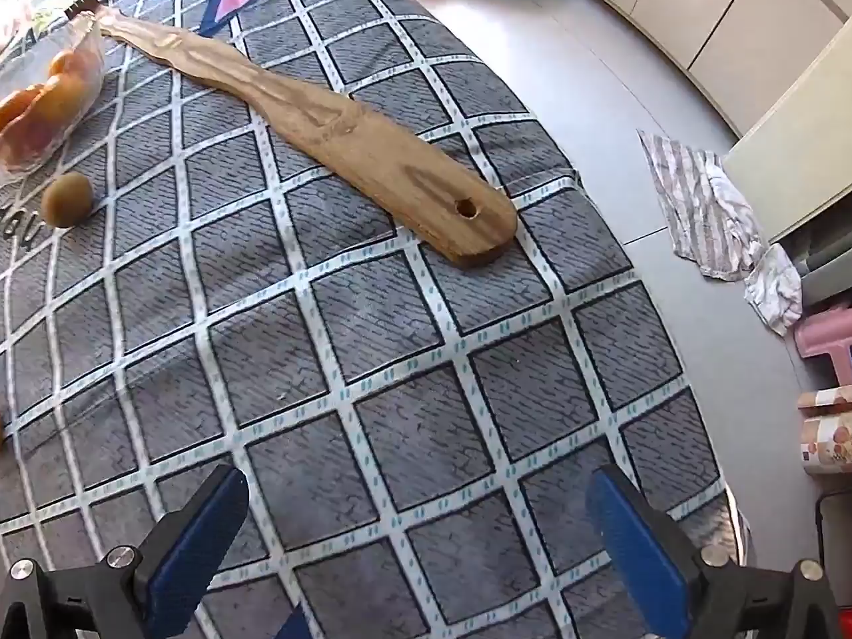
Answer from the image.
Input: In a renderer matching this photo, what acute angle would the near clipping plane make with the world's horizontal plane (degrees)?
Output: 17 degrees
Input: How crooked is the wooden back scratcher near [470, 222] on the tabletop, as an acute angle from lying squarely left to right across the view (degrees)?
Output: 40 degrees
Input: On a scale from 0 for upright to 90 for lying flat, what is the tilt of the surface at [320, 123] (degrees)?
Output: 84 degrees
